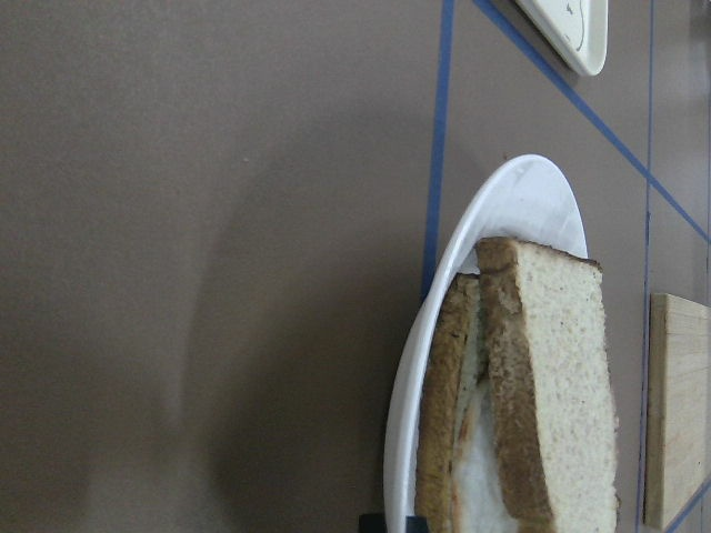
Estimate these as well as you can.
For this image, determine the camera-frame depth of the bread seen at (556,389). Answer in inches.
Roughly 7.9in from the viewpoint.

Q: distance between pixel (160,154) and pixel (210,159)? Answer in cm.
About 1.5cm apart.

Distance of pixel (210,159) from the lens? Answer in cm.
That's 15.1cm.

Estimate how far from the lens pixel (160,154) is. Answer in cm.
It's about 14.0cm away.

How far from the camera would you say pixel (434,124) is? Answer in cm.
That's 23.7cm.

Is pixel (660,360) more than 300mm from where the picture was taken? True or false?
true

